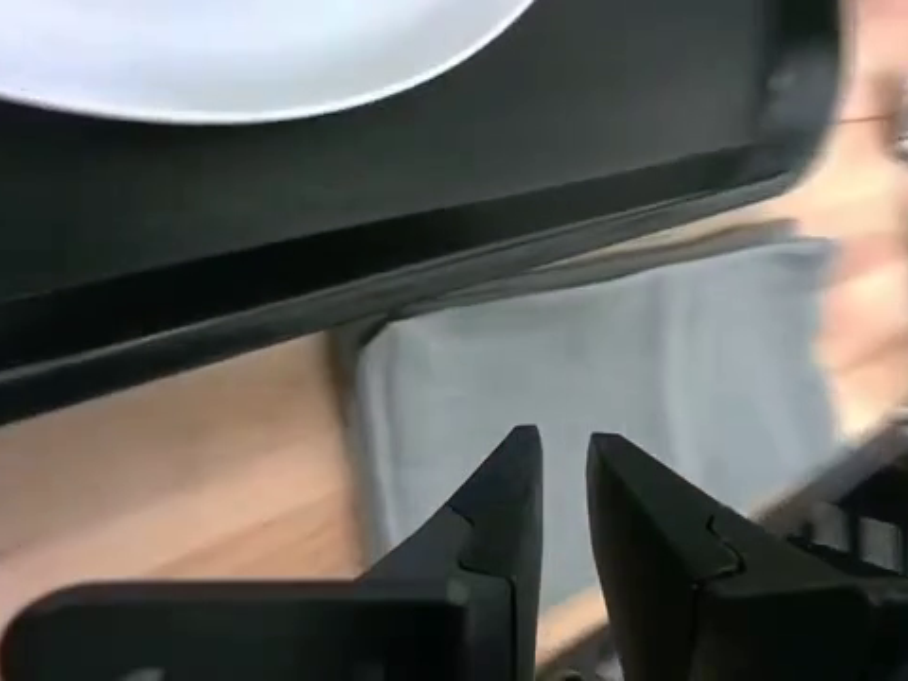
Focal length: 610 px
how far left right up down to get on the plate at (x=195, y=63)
8.9 cm to the left, then 7.0 cm up.
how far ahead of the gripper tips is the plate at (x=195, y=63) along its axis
About 7.1 cm.
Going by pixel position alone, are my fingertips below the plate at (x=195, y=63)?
Yes.
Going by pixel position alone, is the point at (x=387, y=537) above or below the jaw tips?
Below.
